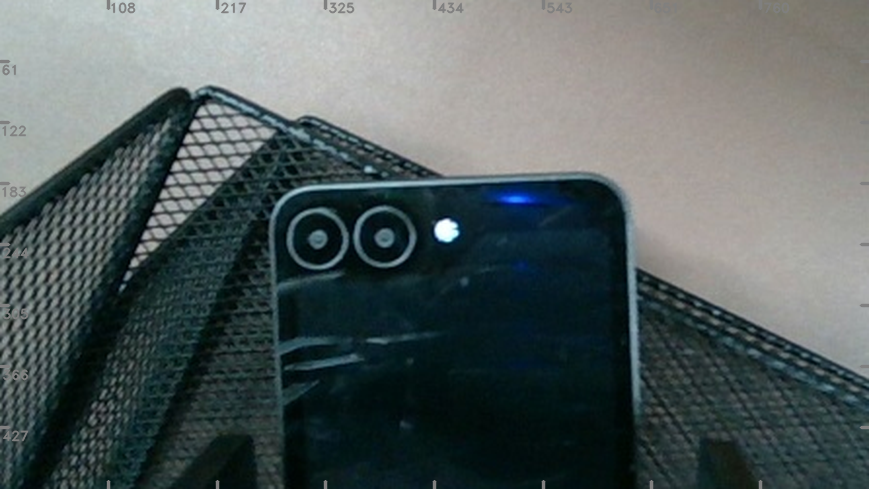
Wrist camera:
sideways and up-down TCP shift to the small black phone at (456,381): left: 5mm, up: 21mm
